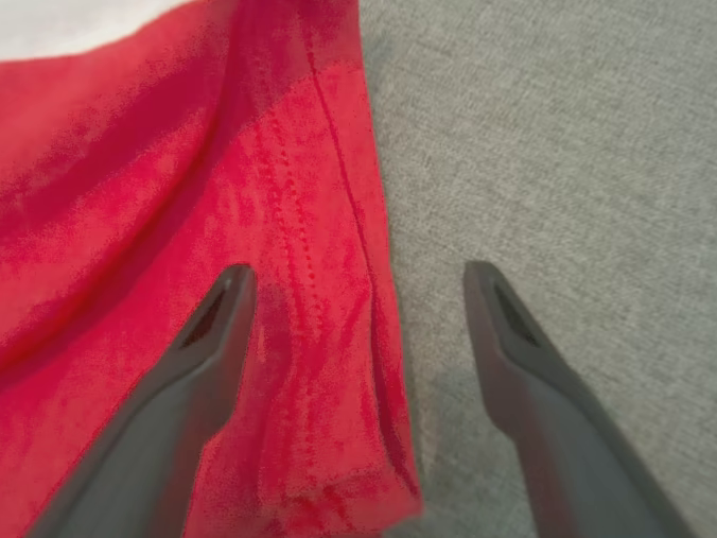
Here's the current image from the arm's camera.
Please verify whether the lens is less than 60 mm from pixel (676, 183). No.
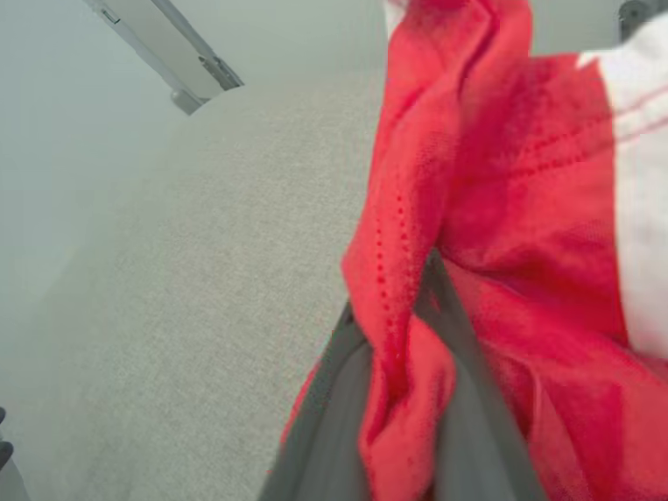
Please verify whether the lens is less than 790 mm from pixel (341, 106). Yes.
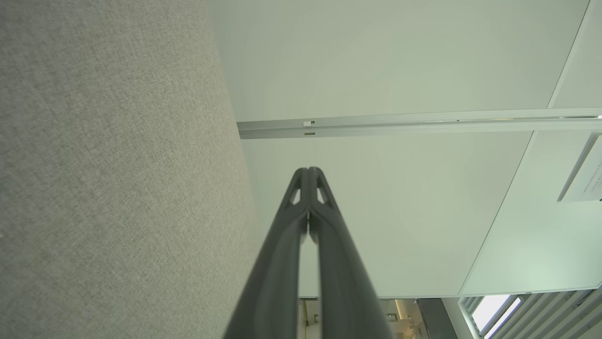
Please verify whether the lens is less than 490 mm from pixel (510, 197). No.
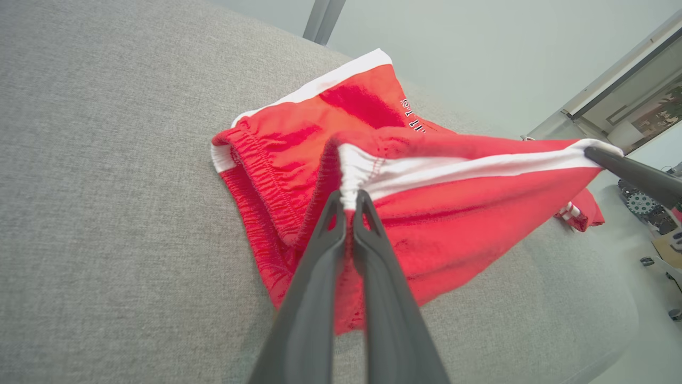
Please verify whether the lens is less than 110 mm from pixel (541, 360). No.
